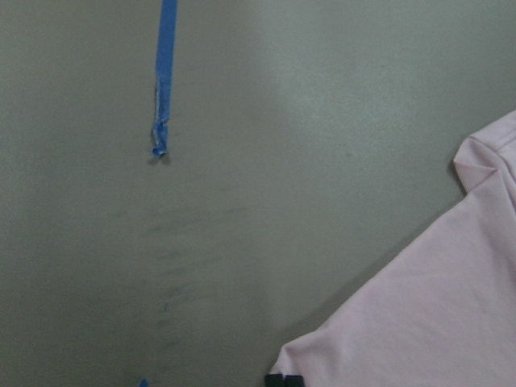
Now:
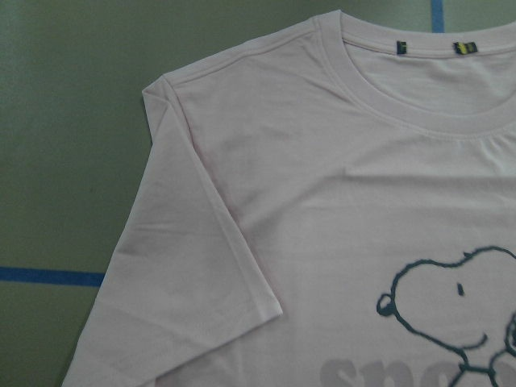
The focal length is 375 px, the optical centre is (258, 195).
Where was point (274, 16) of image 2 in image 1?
out of view
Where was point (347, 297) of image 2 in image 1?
out of view
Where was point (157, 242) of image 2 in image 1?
out of view
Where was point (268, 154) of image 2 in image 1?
out of view
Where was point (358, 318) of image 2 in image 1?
out of view
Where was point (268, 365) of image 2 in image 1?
out of view
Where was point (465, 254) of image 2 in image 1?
out of view
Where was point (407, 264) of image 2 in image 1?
out of view
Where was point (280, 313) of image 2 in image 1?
out of view
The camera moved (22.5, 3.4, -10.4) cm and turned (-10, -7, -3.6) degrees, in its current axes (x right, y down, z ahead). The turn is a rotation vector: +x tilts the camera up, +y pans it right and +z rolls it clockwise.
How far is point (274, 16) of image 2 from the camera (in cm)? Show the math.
Match in image 1: out of view, so can't triangulate
Depth by eye ≈ 31.2 cm
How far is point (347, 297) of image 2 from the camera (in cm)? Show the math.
Match in image 1: out of view, so can't triangulate
Depth by eye ≈ 26.0 cm
